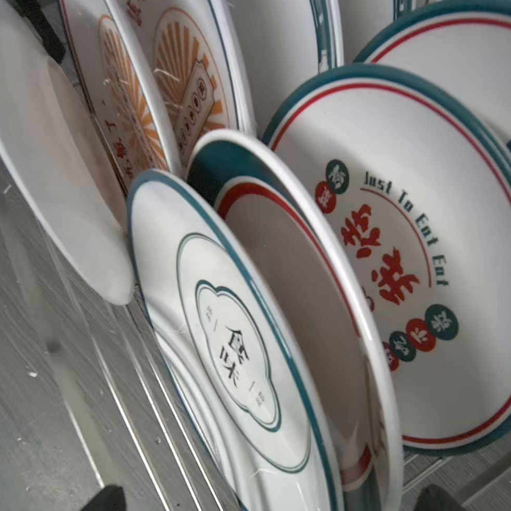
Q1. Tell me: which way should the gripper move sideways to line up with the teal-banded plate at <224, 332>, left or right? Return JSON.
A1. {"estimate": "left"}

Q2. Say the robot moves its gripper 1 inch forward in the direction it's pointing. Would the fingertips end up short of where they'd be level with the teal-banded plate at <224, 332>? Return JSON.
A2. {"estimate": true}

